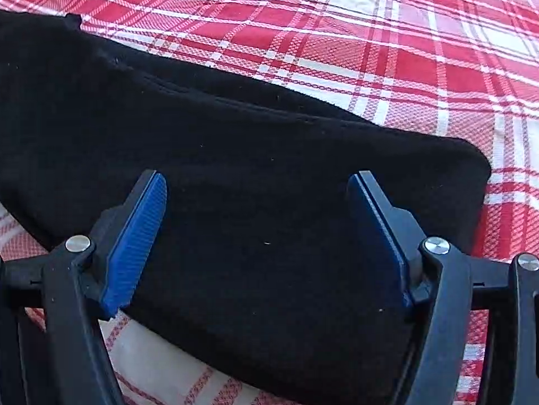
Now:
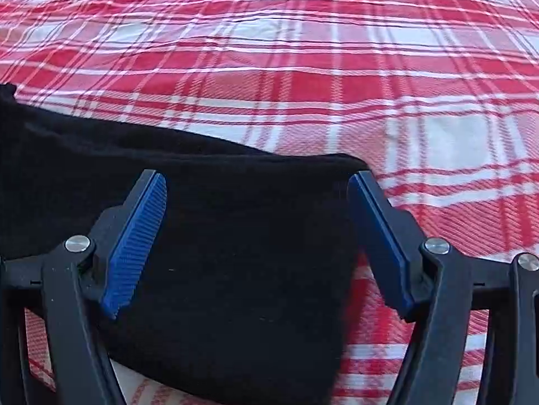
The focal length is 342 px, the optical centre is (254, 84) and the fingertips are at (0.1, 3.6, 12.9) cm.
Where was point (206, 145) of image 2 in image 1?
[308, 106]
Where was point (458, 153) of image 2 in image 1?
out of view
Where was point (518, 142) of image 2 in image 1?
out of view
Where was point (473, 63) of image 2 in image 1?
out of view
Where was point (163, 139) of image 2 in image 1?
[256, 93]
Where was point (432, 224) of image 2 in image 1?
[534, 226]
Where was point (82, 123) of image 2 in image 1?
[160, 62]
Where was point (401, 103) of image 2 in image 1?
[505, 101]
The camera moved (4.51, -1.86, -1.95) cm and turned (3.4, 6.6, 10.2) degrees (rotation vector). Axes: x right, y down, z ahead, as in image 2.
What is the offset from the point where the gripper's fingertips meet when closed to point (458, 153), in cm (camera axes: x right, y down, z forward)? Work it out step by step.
In image 1: out of view, so can't triangulate
Depth ≈ 17.6 cm
Right of the camera ≈ 12.2 cm
Down from the camera ≈ 4.1 cm
Offset = (right, down, depth) - fingertips = (12.2, 4.1, 17.6) - (0.1, 3.6, 12.9) = (12.1, 0.5, 4.7) cm
Between the fingers? no
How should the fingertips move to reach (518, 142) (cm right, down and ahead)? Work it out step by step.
In image 1: out of view, so can't triangulate
Depth ≈ 16.8 cm
Right of the camera ≈ 16.8 cm
Down from the camera ≈ 3.7 cm
Offset = (right, down, depth) - fingertips = (16.8, 3.7, 16.8) - (0.1, 3.6, 12.9) = (16.7, 0.1, 3.9) cm
Between the fingers? no
